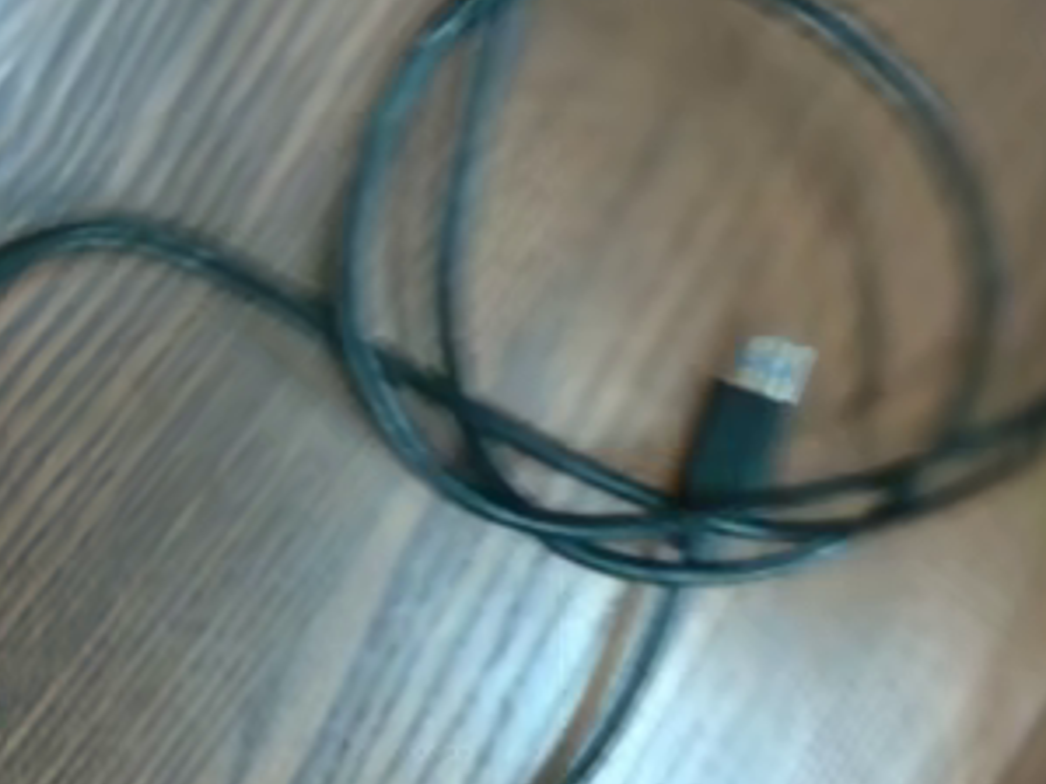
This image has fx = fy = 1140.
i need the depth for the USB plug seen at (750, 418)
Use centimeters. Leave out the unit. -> 24
